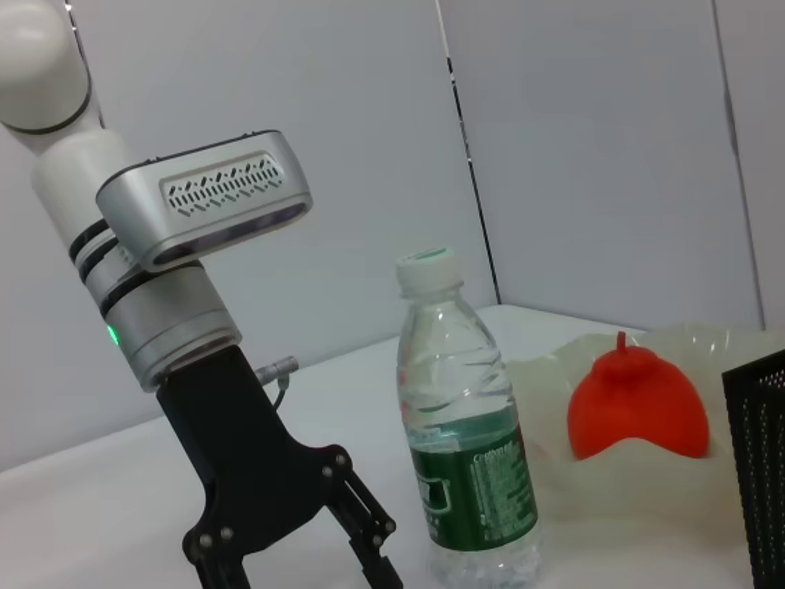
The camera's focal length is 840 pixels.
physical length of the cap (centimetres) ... 3.1
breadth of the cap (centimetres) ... 2.1
